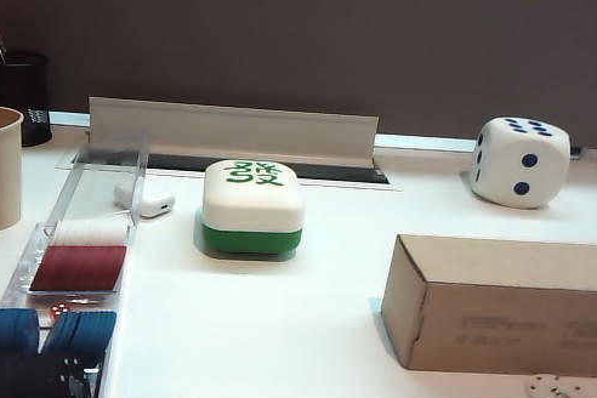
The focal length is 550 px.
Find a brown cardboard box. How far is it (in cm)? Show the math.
Position in the image: (470, 305)
Endpoints: (498, 371), (504, 240)
Span in pixels = sqrt((504 - 498)**2 + (371 - 240)**2) = 131 px
True span ~ 8.8 cm
Distance = focal length * true span / span in pixels = 550 * 8.8 / 131 = 36.9 cm
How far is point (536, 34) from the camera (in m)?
0.685
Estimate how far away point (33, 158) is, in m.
0.646
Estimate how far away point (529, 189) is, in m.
0.596
